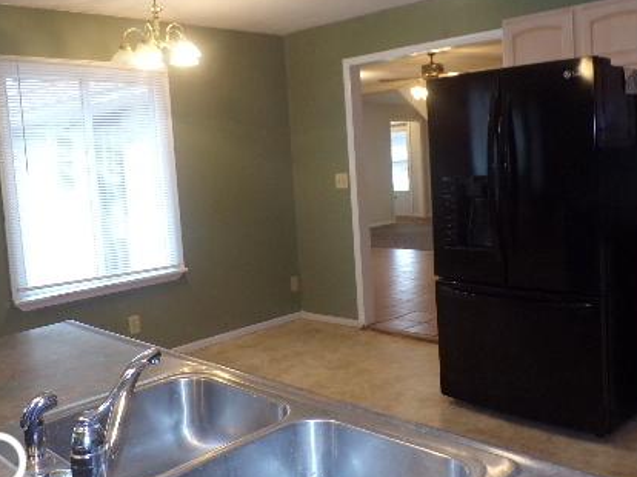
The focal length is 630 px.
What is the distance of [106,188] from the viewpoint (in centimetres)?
396

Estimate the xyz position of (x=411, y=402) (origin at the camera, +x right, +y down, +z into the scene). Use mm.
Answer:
(492, 862, 3385)

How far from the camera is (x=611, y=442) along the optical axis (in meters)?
2.82

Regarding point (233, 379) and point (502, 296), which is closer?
point (233, 379)

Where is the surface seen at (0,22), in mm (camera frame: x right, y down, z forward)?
(-1801, -1226, 3482)

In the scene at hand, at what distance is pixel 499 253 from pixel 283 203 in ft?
7.84

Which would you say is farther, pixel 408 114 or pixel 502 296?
pixel 408 114

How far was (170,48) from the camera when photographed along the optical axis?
3.25 metres

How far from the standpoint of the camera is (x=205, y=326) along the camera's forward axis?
15.0 feet

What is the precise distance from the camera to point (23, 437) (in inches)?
45.8

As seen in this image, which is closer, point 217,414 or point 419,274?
point 217,414

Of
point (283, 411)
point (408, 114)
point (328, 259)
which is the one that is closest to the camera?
point (283, 411)

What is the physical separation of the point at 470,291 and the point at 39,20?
2.89 metres

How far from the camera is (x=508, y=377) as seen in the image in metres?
3.02

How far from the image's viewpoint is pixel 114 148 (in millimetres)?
3973

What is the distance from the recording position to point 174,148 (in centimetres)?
428

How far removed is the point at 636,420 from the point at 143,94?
11.1 ft

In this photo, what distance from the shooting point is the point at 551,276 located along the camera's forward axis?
279 cm

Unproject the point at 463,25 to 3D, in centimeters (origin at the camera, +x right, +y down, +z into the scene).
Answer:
(91, -134, 386)

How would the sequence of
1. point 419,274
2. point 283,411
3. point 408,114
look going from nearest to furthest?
point 283,411, point 419,274, point 408,114

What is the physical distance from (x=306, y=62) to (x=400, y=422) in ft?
13.0

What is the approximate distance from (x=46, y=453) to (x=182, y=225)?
3284 mm

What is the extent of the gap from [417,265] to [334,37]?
3103 mm
